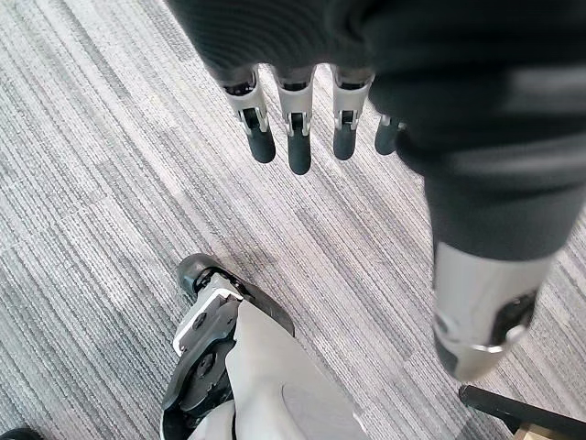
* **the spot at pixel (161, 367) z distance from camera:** 39.9 centimetres
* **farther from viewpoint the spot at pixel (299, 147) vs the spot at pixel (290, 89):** The spot at pixel (299, 147)
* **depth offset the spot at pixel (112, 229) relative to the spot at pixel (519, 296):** 34.6 centimetres
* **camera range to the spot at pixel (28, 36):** 42.6 centimetres
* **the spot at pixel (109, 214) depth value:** 42.0 centimetres
